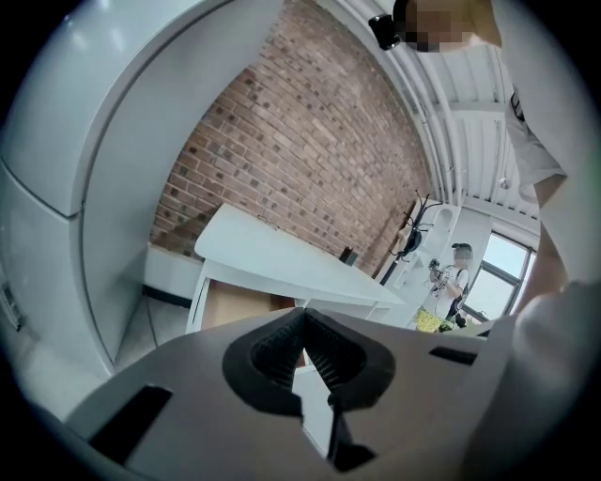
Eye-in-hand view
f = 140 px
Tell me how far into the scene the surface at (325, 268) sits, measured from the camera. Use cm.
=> 61.2 cm.
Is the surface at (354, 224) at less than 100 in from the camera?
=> Yep.
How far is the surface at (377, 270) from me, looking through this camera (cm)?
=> 174.3 cm.
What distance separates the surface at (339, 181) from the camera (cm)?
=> 97.4 cm.
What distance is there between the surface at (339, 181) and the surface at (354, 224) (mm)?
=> 419 mm.
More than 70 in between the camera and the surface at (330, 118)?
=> Nope.
